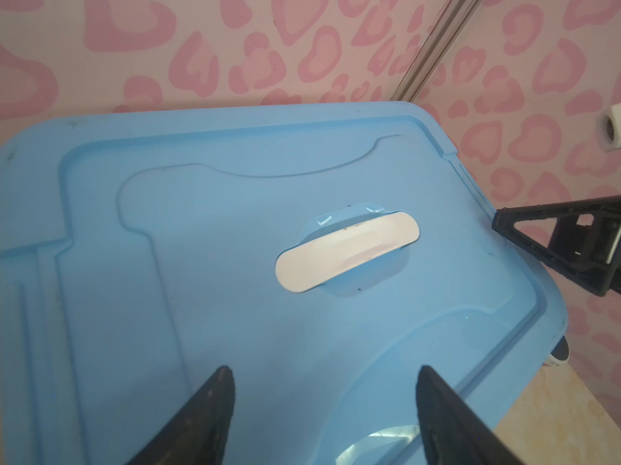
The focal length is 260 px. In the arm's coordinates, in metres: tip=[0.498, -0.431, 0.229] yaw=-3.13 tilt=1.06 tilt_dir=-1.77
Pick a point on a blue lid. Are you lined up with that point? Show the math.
Blue lid: pixel (201, 241)
Where the gripper would land if it went straight down: (294, 387)
Gap right in the picture ≈ -0.054 m
Gap up in the picture ≈ 0.063 m
Picture right, in the arm's axes = (cos(yaw), sin(yaw)) = (cos(-3.13), sin(-3.13)) = (-1.000, -0.012)
Picture up, in the arm's axes = (-sin(yaw), cos(yaw)) = (0.012, -1.000)
Move = gap right × picture right + gap up × picture up = -0.054 × (-1.000, -0.012) + 0.063 × (0.012, -1.000) = (0.055, -0.062) m
Goal = tip + move = (0.498, -0.431) + (0.055, -0.062) = (0.553, -0.493) m
Distance to move = √(0.055² + (-0.062)²) = 0.083 m
Lined up (within 0.02 m)? 0.083 ≥ 0.02, so no
